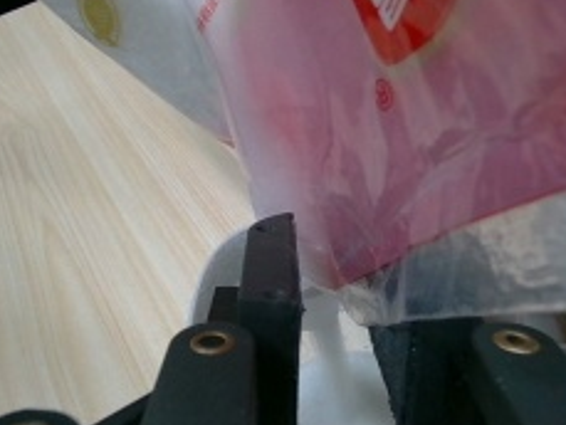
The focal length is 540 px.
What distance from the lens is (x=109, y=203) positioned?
30.9cm

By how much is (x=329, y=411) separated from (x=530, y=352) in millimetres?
145

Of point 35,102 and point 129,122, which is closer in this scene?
point 129,122

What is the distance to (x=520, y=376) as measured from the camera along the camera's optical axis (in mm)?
66

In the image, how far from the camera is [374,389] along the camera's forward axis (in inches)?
8.10

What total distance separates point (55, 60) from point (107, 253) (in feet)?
0.746

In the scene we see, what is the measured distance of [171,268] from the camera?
0.270m

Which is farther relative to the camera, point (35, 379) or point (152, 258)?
point (152, 258)

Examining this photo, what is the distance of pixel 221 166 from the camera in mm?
316

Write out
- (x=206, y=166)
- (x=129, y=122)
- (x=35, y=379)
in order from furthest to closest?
1. (x=129, y=122)
2. (x=206, y=166)
3. (x=35, y=379)

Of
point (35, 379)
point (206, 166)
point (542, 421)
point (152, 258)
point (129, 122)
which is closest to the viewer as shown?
point (542, 421)

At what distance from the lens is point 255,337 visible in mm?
80

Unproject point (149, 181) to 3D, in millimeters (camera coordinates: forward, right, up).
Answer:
(317, -78, 18)

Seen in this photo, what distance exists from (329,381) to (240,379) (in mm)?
155

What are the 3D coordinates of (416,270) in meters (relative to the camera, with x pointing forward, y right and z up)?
(0.077, 0.019, -0.008)

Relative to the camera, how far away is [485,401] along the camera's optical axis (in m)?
0.068

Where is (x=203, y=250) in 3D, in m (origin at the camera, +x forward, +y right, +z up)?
(0.275, -0.040, -0.020)

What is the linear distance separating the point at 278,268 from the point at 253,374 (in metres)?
0.024

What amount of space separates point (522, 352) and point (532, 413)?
0.53 inches

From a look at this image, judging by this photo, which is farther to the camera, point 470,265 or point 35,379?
point 35,379

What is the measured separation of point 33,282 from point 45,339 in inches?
1.52

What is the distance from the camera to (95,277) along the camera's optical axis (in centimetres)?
27.4

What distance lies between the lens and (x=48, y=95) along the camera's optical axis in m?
0.400
